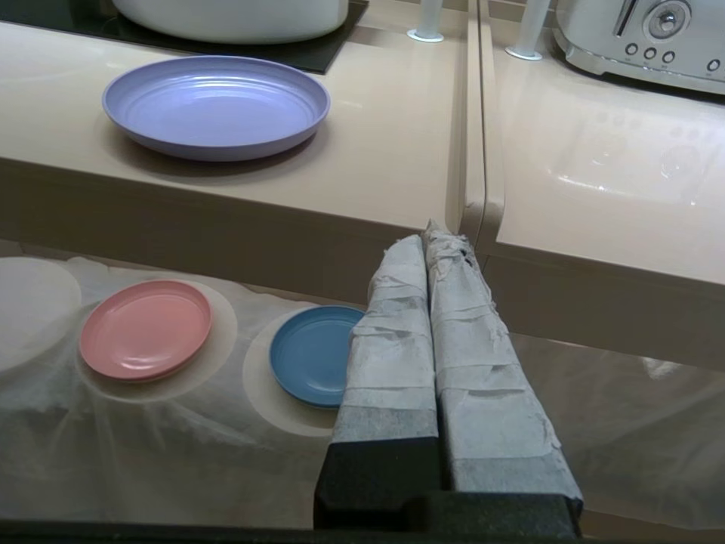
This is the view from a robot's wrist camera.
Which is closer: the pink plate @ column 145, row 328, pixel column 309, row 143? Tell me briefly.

pixel column 309, row 143

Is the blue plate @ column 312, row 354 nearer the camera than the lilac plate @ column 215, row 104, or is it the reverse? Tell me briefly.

Looks like the lilac plate.

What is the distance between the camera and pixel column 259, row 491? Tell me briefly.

About 76.0 centimeters.

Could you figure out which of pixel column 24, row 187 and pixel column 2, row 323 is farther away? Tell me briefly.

Pixel column 2, row 323 is the more distant one.

